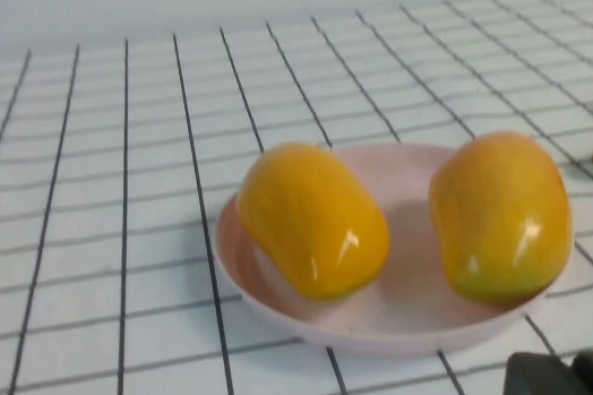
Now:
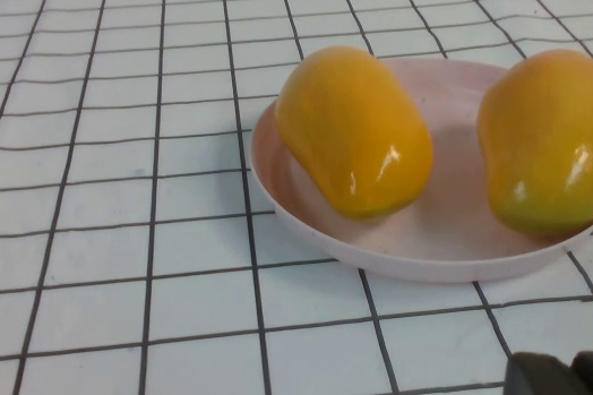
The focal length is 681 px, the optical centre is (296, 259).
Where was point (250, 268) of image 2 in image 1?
[220, 354]
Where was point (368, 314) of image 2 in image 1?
[337, 390]
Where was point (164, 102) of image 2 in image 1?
[130, 199]
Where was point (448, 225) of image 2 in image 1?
[409, 298]
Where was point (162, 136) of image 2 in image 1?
[129, 232]
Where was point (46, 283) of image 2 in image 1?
[19, 384]
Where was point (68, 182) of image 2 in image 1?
[38, 283]
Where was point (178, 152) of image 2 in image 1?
[145, 246]
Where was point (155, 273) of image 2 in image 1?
[127, 365]
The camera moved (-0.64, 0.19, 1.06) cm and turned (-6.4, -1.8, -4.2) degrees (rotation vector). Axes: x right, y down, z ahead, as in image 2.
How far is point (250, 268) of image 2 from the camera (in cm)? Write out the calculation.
Match in image 1: (220, 354)
Lens distortion: small
With the camera's turn undone = (220, 354) rotated by (6.4, 1.8, 4.2) degrees = (238, 272)
Shift in x = 238 - 250 = -12 px
Pixels from centre = 238 - 296 = -58 px
Depth = (focal length · move right - pixels from centre · move ahead) / shift = (681 · (-0.64) - (-58) · 1.06) / (-12) = (-435.84 - (-61.48)) / (-12) = -374.36 / (-12) = 31.2 cm
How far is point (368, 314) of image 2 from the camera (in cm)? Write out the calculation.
Match in image 1: (337, 390)
Lens distortion: small
With the camera's turn undone = (337, 390) rotated by (6.4, 1.8, 4.2) degrees = (351, 316)
Shift in x = 351 - 368 = -17 px
Pixels from centre = 351 - 296 = 55 px
Depth = (focal length · move right - pixels from centre · move ahead) / shift = (681 · (-0.64) - 55 · 1.06) / (-17) = (-435.84 - 58.3) / (-17) = -494.14 / (-17) = 29.1 cm
